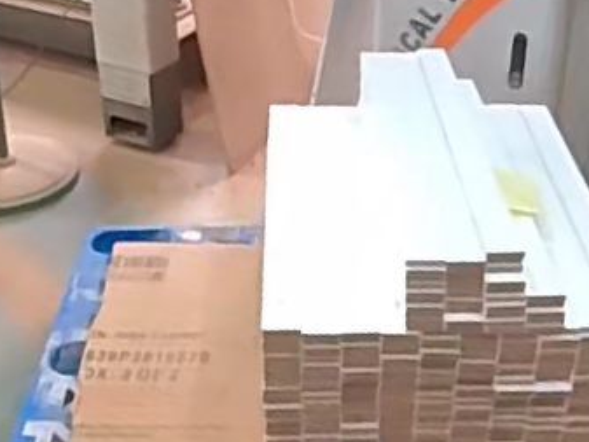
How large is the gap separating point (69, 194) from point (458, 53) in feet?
3.708

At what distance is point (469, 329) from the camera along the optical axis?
60.00 inches

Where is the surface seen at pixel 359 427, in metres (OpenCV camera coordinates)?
(0.100, 0.315, 1.635)

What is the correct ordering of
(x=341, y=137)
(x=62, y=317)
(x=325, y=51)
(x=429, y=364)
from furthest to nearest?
1. (x=325, y=51)
2. (x=62, y=317)
3. (x=341, y=137)
4. (x=429, y=364)

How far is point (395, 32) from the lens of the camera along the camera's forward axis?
237.1cm

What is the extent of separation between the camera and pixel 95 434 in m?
1.811

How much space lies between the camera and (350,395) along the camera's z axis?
1.597m

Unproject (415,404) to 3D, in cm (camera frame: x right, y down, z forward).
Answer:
(18.4, 27.8, 161.8)

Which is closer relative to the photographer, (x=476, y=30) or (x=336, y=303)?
(x=336, y=303)

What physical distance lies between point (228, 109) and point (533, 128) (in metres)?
1.099

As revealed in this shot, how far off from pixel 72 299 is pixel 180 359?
32.1cm

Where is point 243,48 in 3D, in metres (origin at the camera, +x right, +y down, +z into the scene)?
(-0.141, -0.479, 2.872)

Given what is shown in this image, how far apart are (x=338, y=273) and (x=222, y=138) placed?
4.533 ft

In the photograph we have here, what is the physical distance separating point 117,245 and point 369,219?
0.794 metres

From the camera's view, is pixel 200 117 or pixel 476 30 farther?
pixel 200 117

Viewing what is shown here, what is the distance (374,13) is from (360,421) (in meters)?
1.084

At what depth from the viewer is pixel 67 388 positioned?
77.58 inches

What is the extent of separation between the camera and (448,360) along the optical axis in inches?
61.29

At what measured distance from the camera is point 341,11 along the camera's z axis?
240.4 cm

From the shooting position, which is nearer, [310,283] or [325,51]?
[310,283]

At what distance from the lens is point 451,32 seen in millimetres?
2311

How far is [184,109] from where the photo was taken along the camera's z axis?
291.1cm

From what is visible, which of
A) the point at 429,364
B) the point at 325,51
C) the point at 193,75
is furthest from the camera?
the point at 193,75
